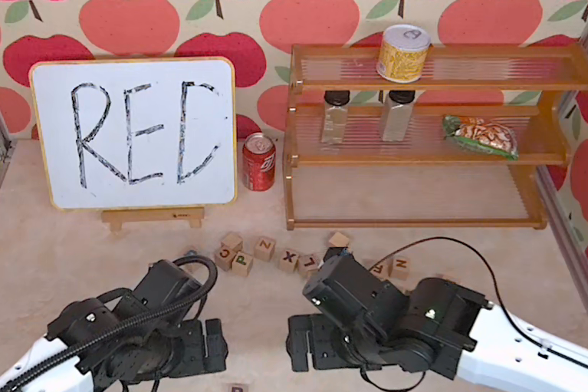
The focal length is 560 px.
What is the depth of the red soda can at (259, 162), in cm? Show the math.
Real span ≈ 12.2 cm
Endpoints: (259, 132), (259, 191)
Span in pixels = 191 − 132 = 59 px
Depth = focal length × real span ÷ span in pixels = 560 × 12.2 ÷ 59 = 115.8 cm
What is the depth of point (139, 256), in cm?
104.7
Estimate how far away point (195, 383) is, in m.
0.896
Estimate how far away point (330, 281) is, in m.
0.565
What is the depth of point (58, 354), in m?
0.509
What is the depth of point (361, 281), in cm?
57.0
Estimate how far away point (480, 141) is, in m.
0.952
